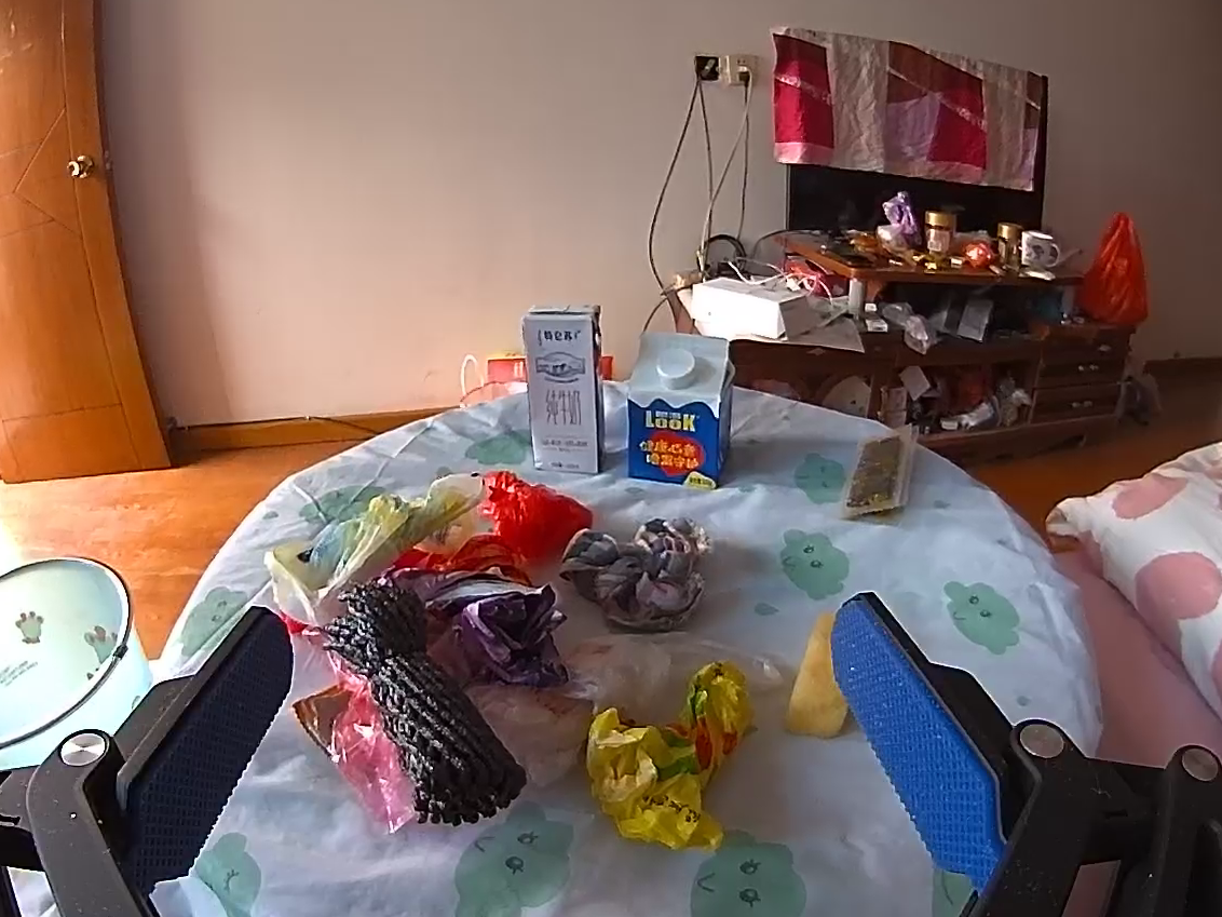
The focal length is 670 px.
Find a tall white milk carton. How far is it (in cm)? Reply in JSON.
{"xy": [560, 337], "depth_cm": 49.7}
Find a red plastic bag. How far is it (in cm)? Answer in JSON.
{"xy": [1112, 293], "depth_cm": 142.8}
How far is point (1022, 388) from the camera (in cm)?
159.4
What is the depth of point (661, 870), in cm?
22.0
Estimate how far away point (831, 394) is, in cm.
151.9
